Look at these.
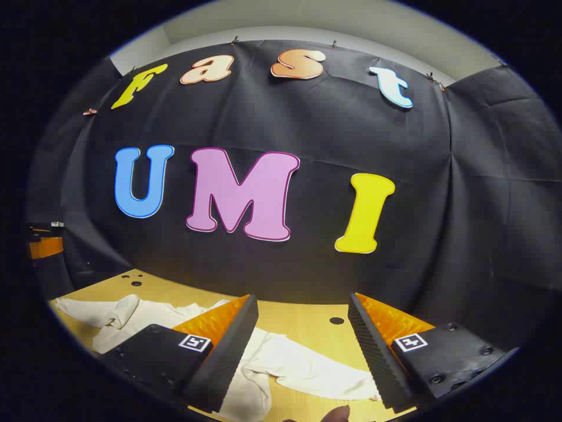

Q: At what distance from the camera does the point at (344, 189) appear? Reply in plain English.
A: Looks like 0.573 m.
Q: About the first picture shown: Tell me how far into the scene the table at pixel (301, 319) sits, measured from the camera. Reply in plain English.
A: It's about 0.578 m away.
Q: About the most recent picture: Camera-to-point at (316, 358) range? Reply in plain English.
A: Roughly 0.355 m.
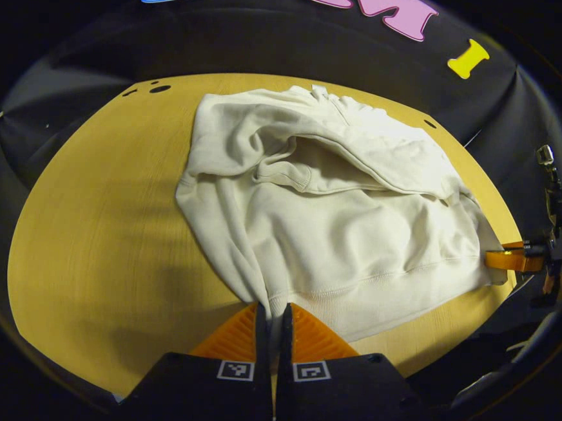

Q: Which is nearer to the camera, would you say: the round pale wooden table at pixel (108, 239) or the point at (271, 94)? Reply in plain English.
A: Closer: the round pale wooden table at pixel (108, 239)
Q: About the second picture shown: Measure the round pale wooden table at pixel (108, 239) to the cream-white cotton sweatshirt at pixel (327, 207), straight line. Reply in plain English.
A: Approximately 0.218 m.
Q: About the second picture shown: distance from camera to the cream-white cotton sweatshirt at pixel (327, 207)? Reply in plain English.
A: 0.192 m.
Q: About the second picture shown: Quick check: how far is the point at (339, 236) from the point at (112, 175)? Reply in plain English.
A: Close to 0.269 m.
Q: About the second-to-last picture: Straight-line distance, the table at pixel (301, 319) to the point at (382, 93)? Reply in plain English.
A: 0.998 m or so.
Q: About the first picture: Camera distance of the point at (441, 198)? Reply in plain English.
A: It's 0.540 m away.
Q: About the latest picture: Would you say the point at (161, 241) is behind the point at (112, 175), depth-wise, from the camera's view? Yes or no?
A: No.
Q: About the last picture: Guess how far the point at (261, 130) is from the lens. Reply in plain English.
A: Estimated at 0.198 m.
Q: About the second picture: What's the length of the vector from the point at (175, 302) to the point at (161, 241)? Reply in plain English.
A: They're about 0.061 m apart.
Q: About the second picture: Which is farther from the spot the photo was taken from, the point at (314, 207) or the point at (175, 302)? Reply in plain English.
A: The point at (314, 207), by depth.
